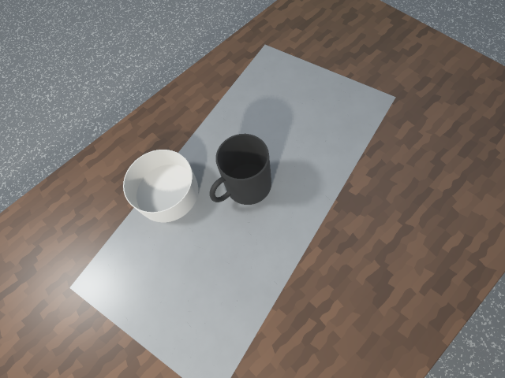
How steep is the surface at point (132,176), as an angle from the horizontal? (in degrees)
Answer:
about 88 degrees
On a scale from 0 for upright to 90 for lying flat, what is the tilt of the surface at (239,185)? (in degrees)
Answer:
about 0 degrees
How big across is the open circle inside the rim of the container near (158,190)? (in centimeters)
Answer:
about 13 centimeters
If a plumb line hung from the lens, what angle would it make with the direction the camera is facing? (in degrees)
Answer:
about 25 degrees
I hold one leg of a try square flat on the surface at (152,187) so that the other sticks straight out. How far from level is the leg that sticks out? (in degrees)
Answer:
about 90 degrees
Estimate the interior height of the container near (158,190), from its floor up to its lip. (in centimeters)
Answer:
about 5 centimeters
